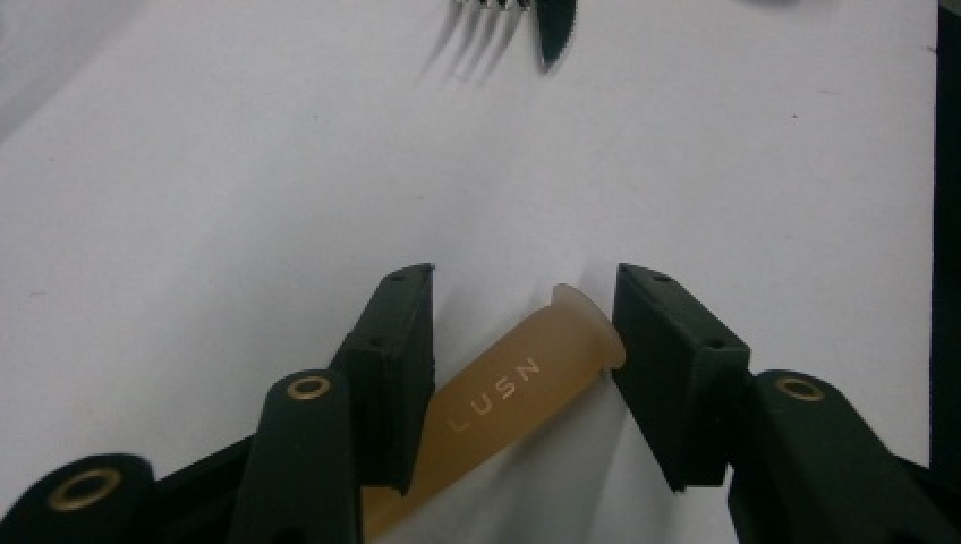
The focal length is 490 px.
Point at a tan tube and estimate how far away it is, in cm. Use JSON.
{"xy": [515, 384], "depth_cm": 8.5}
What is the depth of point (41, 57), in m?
0.143
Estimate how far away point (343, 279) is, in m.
0.118
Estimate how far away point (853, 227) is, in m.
0.130
